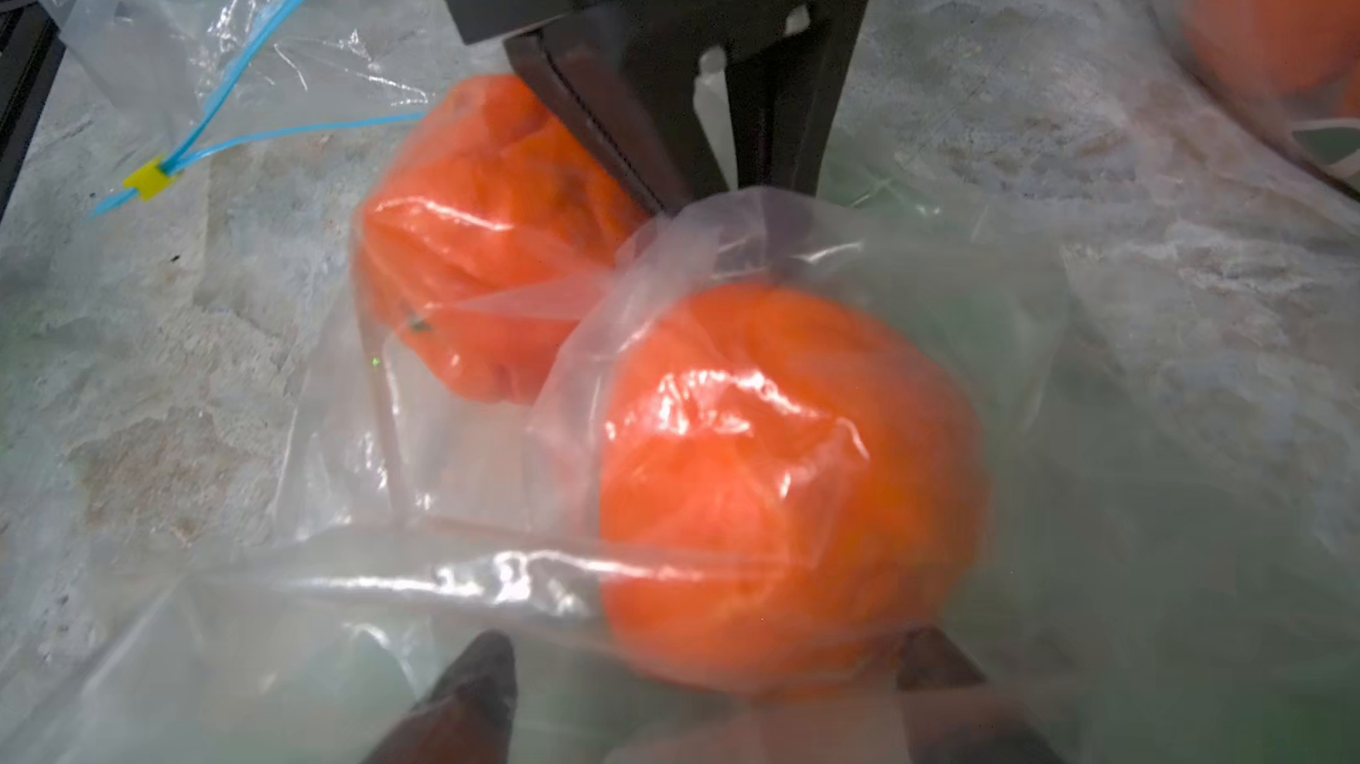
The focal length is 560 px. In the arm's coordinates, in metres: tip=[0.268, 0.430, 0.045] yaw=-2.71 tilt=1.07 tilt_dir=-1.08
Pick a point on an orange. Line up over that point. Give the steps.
Orange: pixel (494, 210)
Where the gripper would land: (713, 679)
Offset right in the image ≈ -0.040 m
Offset up in the image ≈ 0.073 m
Image right, in the arm's axes = (cos(yaw), sin(yaw)) = (cos(-2.71), sin(-2.71)) = (-0.908, -0.418)
Image up, in the arm's axes = (-sin(yaw), cos(yaw)) = (0.418, -0.908)
Move = offset right × image right + offset up × image up = -0.040 × (-0.908, -0.418) + 0.073 × (0.418, -0.908) = (0.067, -0.050) m
Goal = tip + move = (0.268, 0.430) + (0.067, -0.050) = (0.335, 0.380) m
Length of the move = √(0.067² + (-0.050)²) = 0.084 m
Lined up before moving (within 0.02 m)? 0.084 ≥ 0.02, so no
